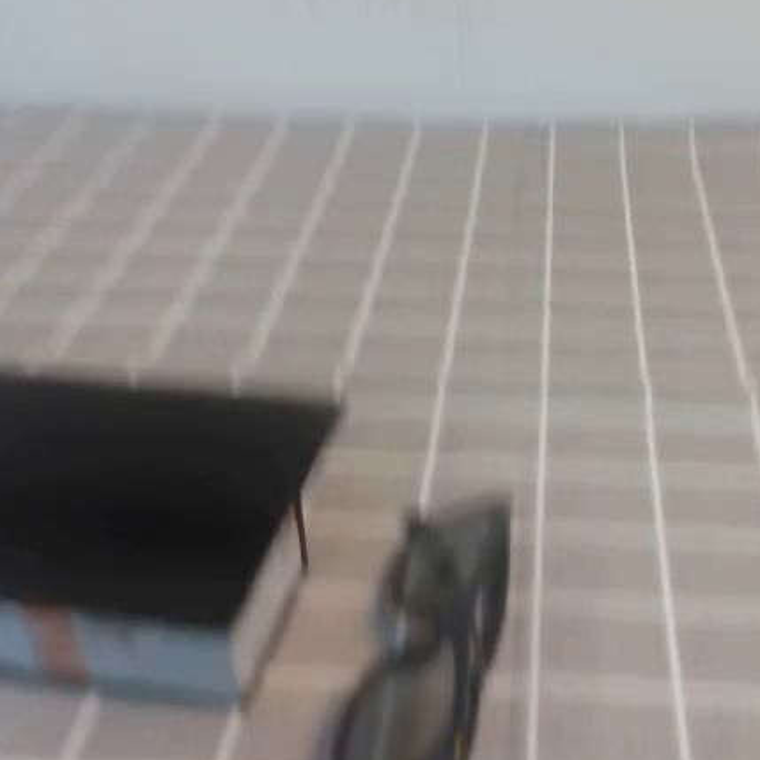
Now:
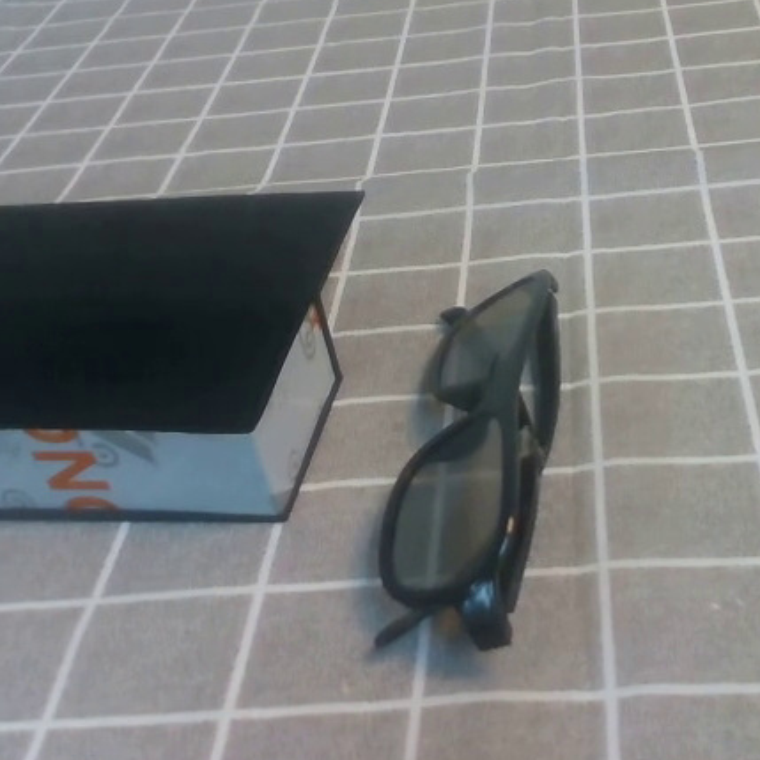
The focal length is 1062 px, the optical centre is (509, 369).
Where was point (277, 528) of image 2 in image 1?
[237, 707]
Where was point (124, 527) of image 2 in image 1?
[94, 694]
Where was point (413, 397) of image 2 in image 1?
[372, 594]
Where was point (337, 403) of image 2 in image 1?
[303, 588]
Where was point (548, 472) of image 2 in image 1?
[488, 685]
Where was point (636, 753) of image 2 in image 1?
out of view
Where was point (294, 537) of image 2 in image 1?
[253, 717]
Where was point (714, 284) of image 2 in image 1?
[651, 520]
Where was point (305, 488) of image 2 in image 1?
[267, 669]
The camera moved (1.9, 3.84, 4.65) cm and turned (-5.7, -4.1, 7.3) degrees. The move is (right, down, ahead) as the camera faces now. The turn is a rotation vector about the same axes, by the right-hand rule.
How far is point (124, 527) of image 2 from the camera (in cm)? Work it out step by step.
Same point in image 1: (94, 694)
Lens distortion: small
Corrected for the turn = (94, 694) rotated by (5.7, 4.1, -7.3) degrees = (224, 618)
Shift in x = 224 - 124 = 100 px
Pixels from centre = 224 - 509 = -285 px
Depth = (focal length * move right - pixels from centre * move ahead) / shift = (1062 * 1.9 - (-285) * 4.65) / 100 = (2017.8 - (-1325.25)) / 100 = 3343.05 / 100 = 33.4 cm
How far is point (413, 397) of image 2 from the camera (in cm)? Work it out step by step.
Same point in image 1: (372, 594)
Lens distortion: small
Corrected for the turn = (372, 594) rotated by (5.7, 4.1, -7.3) degrees = (472, 495)
Shift in y = 495 - 397 = 98 px
Pixels from centre = 495 - 369 = 126 px
Depth = (focal length * move down - pixels from centre * move ahead) / shift = (1062 * 3.84 - 126 * 4.65) / 98 = (4078.08 - 585.9) / 98 = 3492.18 / 98 = 35.6 cm
